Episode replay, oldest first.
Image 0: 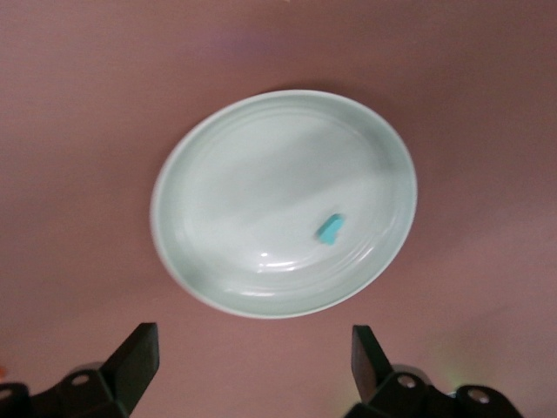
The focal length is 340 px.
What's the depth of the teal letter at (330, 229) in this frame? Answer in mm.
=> Approx. 281 millimetres.
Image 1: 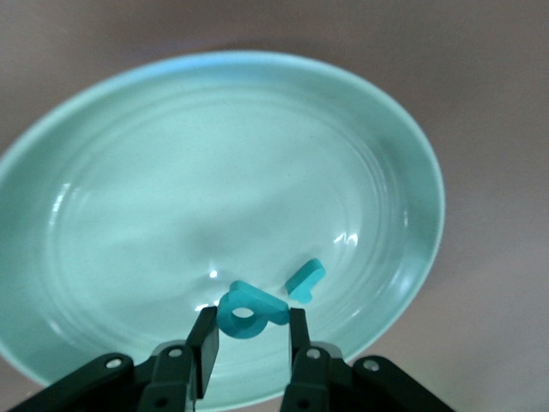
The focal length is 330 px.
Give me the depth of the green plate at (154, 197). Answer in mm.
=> Approx. 138 millimetres.
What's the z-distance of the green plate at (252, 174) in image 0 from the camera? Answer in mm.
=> Approx. 252 millimetres.
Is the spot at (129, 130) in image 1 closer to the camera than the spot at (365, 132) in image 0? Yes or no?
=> Yes.
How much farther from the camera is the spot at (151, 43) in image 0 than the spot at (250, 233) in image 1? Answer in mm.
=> 41 millimetres.
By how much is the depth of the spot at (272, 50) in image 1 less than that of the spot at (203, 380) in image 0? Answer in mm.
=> 258 millimetres.
